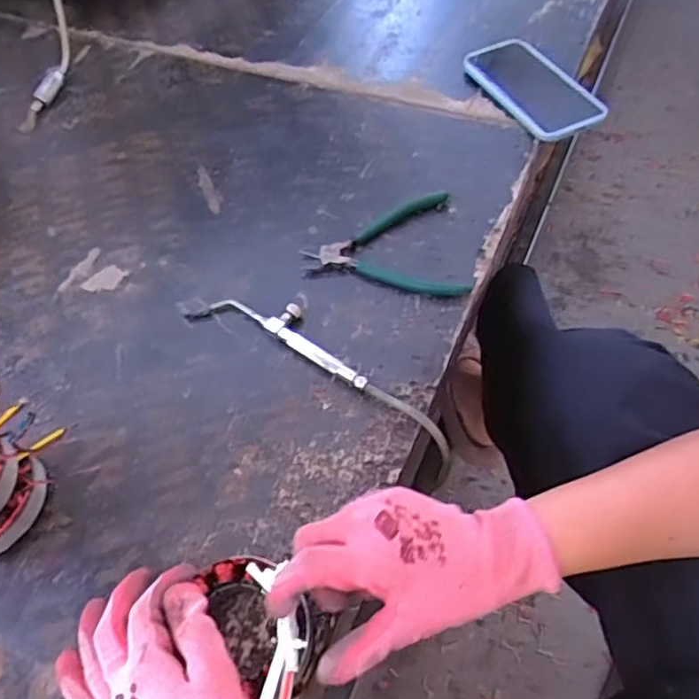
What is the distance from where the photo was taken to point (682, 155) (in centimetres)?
134.1

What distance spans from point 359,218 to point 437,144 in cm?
12.6

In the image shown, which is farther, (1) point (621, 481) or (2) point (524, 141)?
(2) point (524, 141)

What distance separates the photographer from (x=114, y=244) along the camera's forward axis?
601 millimetres

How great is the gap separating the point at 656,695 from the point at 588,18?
2.336 feet

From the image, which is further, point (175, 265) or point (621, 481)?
point (175, 265)

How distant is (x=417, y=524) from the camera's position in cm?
34.7

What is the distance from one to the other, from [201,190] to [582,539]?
0.483m

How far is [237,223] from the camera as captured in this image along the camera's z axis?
60.3 cm

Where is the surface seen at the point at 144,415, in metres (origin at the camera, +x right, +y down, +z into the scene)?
(-0.164, 0.052, 0.495)

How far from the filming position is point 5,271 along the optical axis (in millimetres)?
594

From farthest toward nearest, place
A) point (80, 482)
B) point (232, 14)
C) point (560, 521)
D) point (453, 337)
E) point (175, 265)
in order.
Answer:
point (232, 14)
point (175, 265)
point (453, 337)
point (80, 482)
point (560, 521)

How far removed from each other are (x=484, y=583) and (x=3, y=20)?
96.8cm

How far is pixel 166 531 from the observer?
1.427ft

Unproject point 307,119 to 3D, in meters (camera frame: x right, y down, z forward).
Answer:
(-0.046, -0.257, 0.685)

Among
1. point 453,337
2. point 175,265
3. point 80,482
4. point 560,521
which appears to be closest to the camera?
point 560,521

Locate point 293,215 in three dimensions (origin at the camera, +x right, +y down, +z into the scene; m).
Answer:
(-0.055, -0.132, 0.608)

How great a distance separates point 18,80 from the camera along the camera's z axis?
77.2 cm

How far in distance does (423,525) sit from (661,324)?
3.145 feet

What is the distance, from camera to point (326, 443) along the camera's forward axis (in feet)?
1.527

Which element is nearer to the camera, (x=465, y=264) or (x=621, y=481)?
(x=621, y=481)

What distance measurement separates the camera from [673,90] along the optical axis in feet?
4.662

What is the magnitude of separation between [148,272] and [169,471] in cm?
20.9
